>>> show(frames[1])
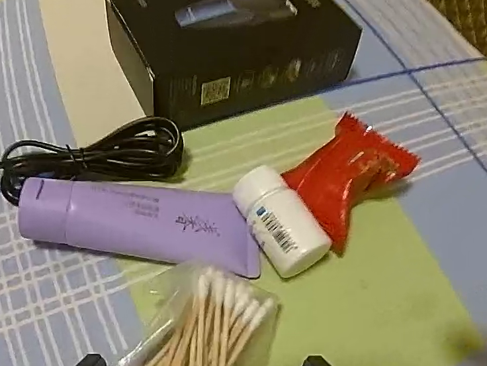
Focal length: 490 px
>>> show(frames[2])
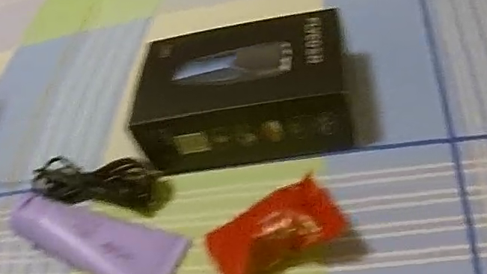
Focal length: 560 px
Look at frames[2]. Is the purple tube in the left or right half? left
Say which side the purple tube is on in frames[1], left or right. left
